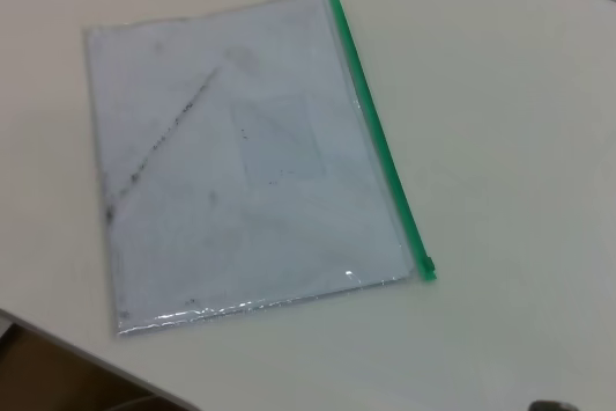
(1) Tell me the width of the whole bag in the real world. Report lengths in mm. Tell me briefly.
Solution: The span of the whole bag from edge to edge is 227 millimetres.
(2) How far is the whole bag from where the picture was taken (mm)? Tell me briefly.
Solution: The range from the camera to the whole bag is 563 millimetres.
